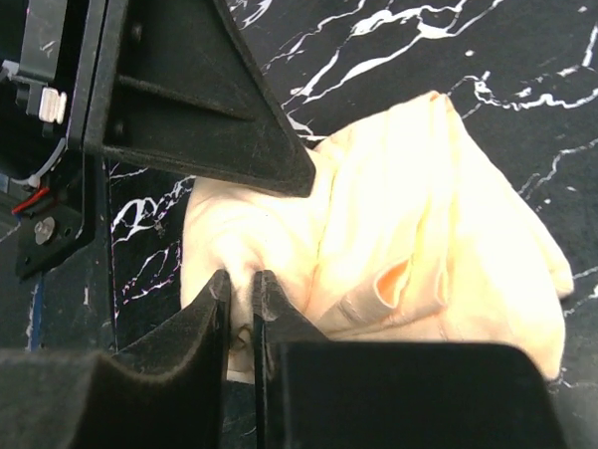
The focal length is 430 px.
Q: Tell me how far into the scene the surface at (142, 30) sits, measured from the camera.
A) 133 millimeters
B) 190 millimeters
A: A) 133 millimeters
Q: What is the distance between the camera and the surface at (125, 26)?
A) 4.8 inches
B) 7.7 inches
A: A) 4.8 inches
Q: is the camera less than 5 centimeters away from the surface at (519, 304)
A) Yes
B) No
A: B) No
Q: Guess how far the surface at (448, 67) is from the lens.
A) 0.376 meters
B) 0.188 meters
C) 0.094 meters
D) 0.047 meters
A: B) 0.188 meters
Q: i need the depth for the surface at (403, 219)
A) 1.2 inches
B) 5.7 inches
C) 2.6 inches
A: B) 5.7 inches
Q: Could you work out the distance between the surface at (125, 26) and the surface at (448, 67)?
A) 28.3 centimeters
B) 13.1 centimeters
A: B) 13.1 centimeters
